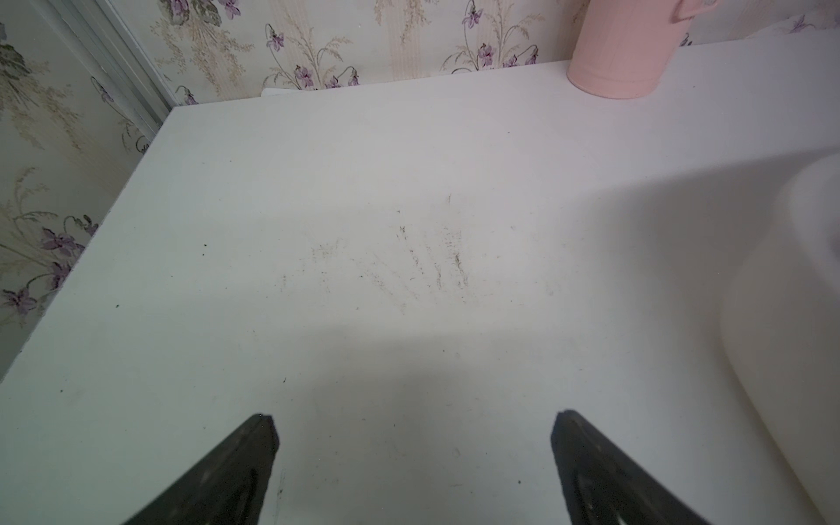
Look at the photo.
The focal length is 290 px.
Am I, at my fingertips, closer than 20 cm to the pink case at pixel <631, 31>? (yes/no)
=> no
